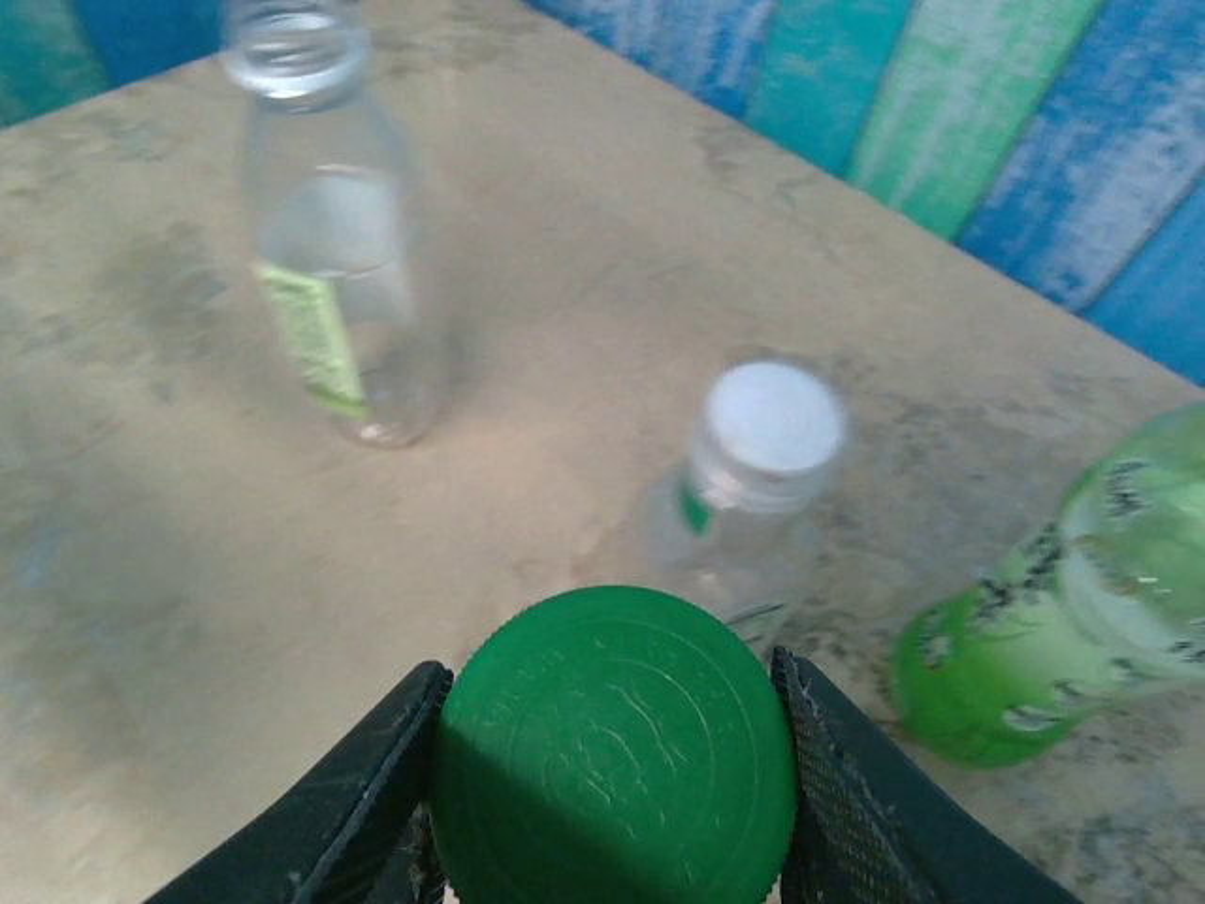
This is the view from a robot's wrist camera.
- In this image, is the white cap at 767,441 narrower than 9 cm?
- Yep.
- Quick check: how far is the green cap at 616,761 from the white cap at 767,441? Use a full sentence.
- The straight-line distance between the green cap at 616,761 and the white cap at 767,441 is 13.0 cm.
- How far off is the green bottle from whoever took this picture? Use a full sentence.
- Along the camera's viewing axis, the green bottle is 21.0 cm out.
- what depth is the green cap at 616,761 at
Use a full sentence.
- The green cap at 616,761 sits 7.5 cm from the camera.
